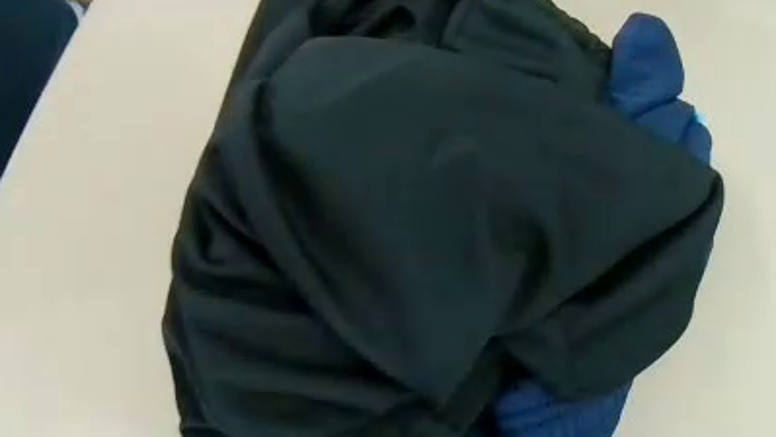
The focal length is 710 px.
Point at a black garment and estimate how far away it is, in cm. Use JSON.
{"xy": [424, 221], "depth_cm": 22.3}
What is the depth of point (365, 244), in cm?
22.3
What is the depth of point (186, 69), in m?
0.413
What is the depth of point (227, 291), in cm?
24.6
